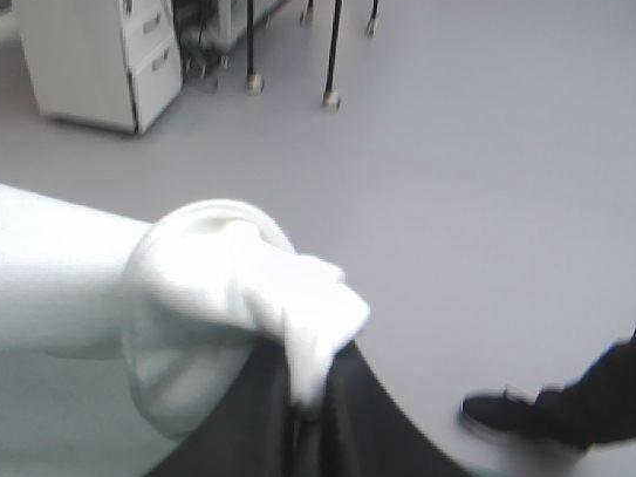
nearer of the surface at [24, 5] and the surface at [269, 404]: the surface at [269, 404]
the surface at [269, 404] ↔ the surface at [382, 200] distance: 1.5 m
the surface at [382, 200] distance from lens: 1.6 m
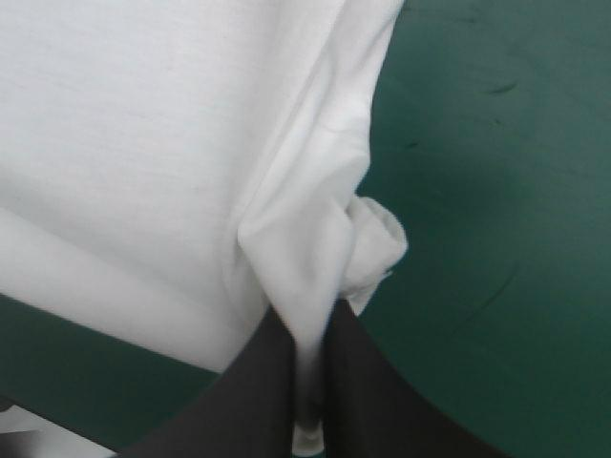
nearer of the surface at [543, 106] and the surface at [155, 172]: the surface at [543, 106]
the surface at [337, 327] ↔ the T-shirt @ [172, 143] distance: 0.1 m
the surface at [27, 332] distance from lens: 0.2 m
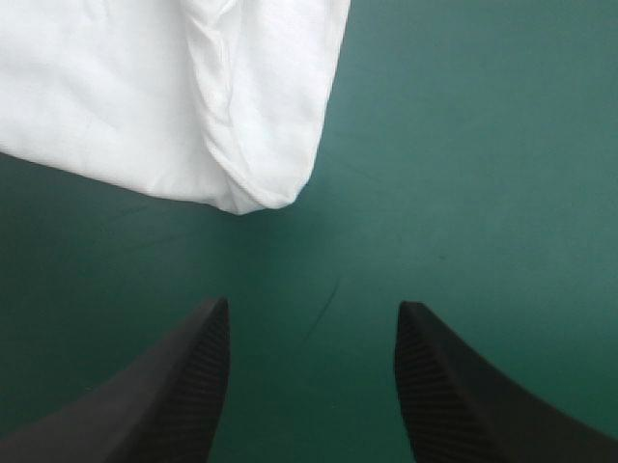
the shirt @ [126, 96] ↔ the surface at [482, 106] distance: 0.2 m
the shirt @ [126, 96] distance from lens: 0.2 m
